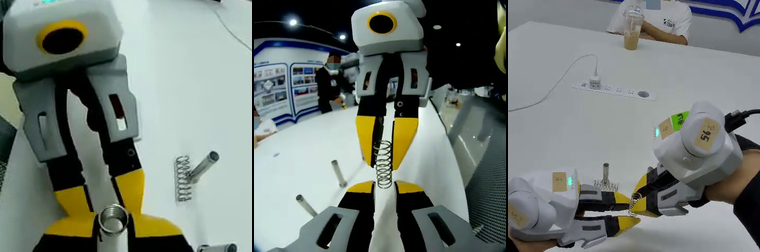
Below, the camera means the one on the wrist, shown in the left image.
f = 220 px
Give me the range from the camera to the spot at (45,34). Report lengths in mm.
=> 95 mm
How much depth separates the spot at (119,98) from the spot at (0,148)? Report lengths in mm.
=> 88 mm
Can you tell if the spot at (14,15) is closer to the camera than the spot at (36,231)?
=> yes
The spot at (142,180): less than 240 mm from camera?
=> yes
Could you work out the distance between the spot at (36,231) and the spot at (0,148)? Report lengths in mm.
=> 115 mm
